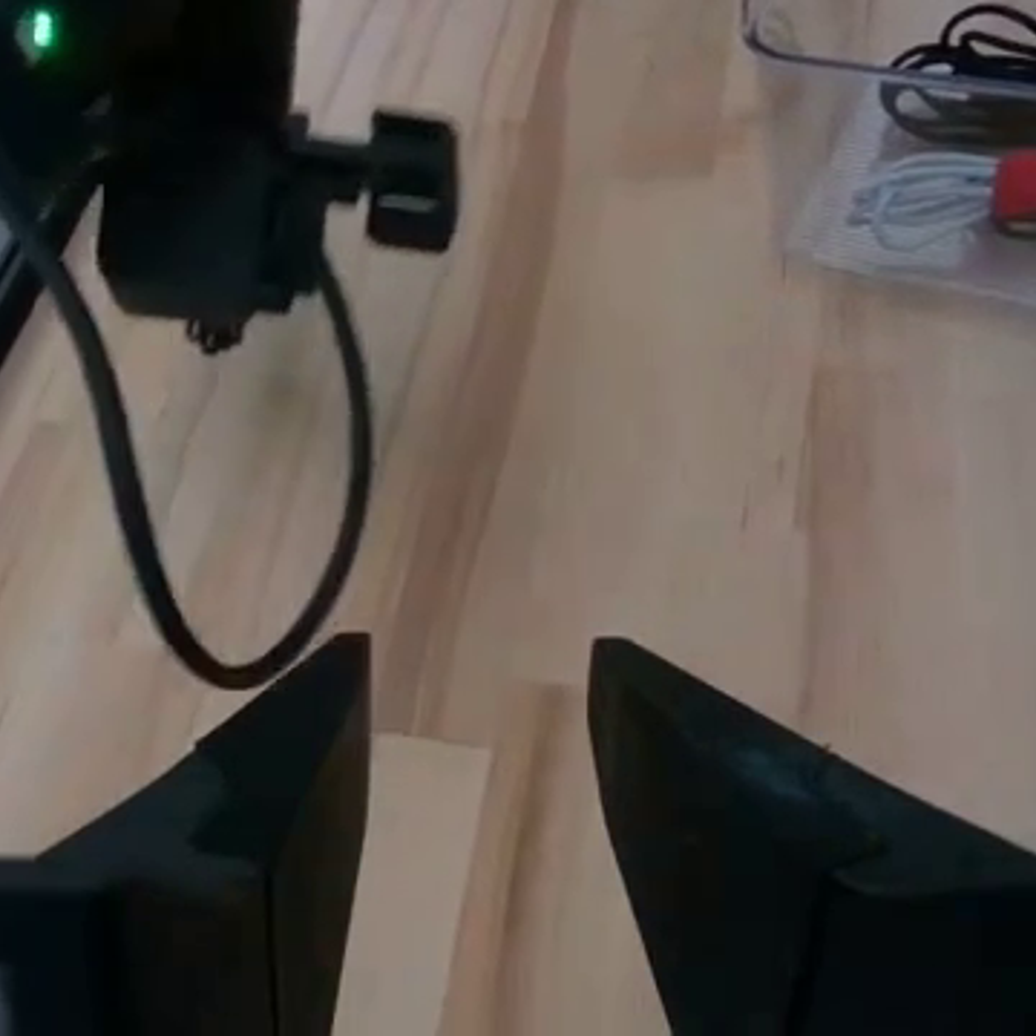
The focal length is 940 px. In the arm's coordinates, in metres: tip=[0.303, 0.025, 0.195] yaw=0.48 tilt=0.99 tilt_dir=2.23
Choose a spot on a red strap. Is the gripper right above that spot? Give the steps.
Red strap: at (1025, 171)
Going straight down, the gripper lands at: (629, 983)
Gap right in the picture ≈ 0.177 m
Gap up in the picture ≈ 0.246 m
Picture right, in the arm's axes = (cos(yaw), sin(yaw)) = (cos(0.48), sin(0.48)) = (0.887, 0.462)
Picture up, in the arm's axes = (-sin(yaw), cos(yaw)) = (-0.462, 0.887)
Move = gap right × picture right + gap up × picture up = 0.177 × (0.887, 0.462) + 0.246 × (-0.462, 0.887) = (0.043, 0.300) m
Target = tip + move = (0.303, 0.025) + (0.043, 0.300) = (0.346, 0.325) m
Distance to move = √(0.043² + 0.300²) = 0.303 m
Lined up (within 0.02 m)? 0.303 ≥ 0.02, so no
